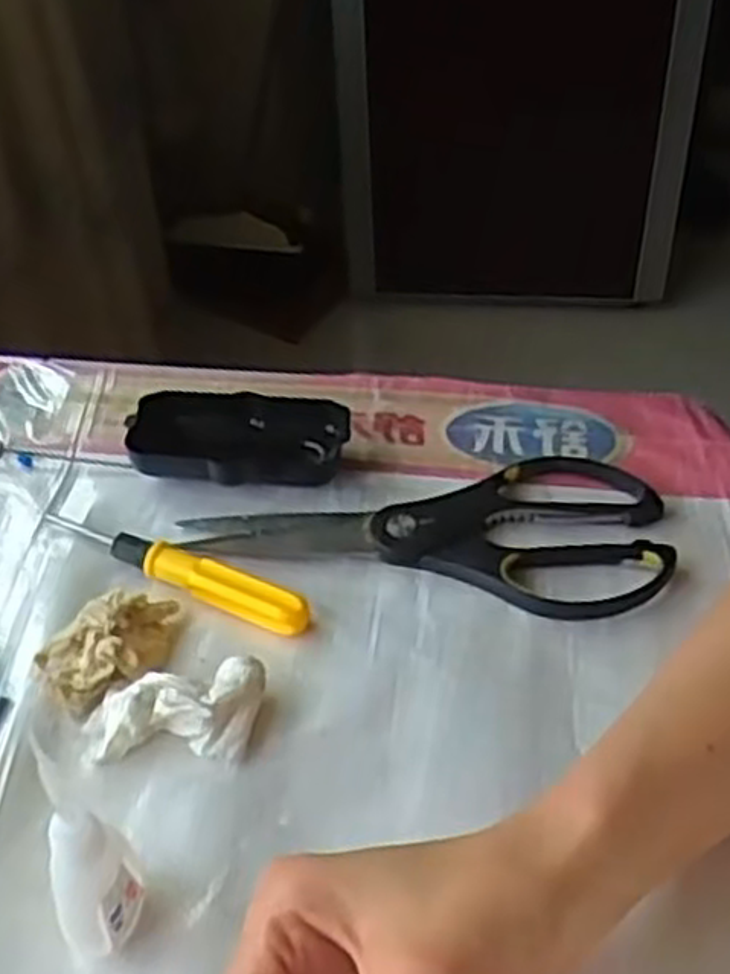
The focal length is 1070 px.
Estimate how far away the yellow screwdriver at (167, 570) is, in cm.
48.5
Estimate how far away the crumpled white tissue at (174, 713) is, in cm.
42.2
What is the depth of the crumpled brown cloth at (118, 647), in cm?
44.8
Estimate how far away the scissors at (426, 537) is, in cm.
50.4
